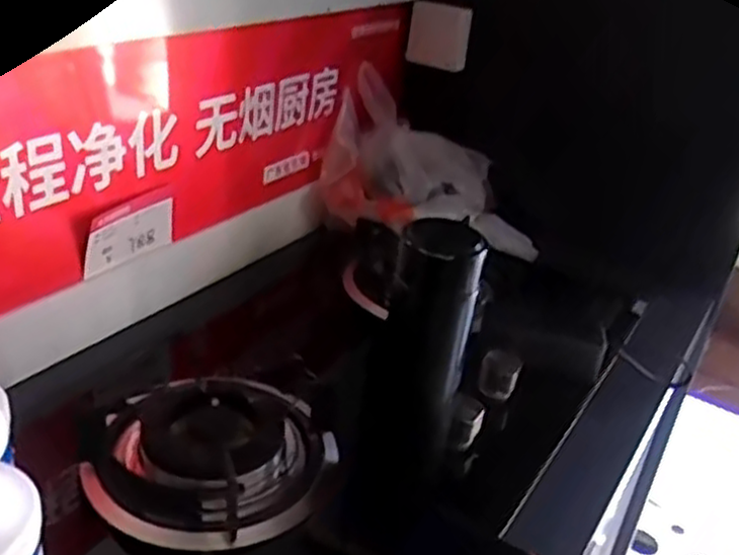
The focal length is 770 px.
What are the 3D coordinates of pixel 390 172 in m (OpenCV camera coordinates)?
(0.029, -0.146, 1.079)

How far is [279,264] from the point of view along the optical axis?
104.8 cm

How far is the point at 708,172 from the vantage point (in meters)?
0.748

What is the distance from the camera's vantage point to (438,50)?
3.656 ft

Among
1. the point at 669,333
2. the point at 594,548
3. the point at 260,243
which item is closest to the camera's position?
the point at 260,243

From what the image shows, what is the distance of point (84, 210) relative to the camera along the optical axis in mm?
738

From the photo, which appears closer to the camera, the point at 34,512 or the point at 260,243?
the point at 34,512

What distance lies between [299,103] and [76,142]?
34.3cm

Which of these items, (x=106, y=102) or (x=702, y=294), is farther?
(x=702, y=294)

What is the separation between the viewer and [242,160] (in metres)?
0.935

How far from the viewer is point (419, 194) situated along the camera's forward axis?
108.8 cm

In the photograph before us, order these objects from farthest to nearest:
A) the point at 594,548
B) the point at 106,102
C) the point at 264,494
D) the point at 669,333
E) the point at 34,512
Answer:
the point at 594,548
the point at 669,333
the point at 106,102
the point at 264,494
the point at 34,512

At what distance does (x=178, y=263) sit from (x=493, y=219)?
0.488m

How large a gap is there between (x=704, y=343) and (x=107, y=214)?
2.786 ft

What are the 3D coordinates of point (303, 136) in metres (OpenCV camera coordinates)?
(-0.089, -0.190, 1.043)

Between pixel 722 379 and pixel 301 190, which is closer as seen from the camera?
pixel 301 190

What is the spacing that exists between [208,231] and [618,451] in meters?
0.510

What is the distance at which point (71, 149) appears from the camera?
70.1cm

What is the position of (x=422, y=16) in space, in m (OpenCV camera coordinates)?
(0.077, -0.377, 1.121)

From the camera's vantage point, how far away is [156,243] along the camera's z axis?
0.833 m

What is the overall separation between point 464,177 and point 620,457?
1.622 feet

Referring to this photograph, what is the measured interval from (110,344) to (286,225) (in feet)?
1.000

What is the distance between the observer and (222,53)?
2.626 feet
